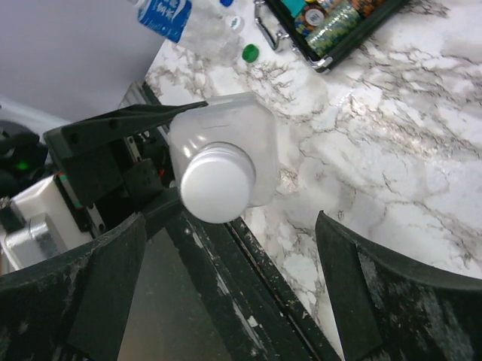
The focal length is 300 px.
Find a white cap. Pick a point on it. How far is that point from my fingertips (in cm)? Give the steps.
Where the fingertips would meet: pixel (230, 221), depth ~ 14.9 cm
White cap: pixel (218, 178), depth ~ 15.6 cm
Forward = object depth - fingertip depth = 15.6 - 14.9 = 0.7 cm
Right of the fingertips ~ -0.7 cm
Down from the fingertips ~ -2.1 cm
Straight-line distance = sqrt(forward**2 + right**2 + down**2) = sqrt(0.7**2 + (-0.7)**2 + (-2.1)**2) = 2.3 cm
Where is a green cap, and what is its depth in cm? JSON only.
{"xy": [251, 52], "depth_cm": 51.9}
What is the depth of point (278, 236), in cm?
44.0
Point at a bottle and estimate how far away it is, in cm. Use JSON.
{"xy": [193, 24], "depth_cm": 47.9}
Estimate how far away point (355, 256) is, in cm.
9.6
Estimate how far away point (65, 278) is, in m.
0.080
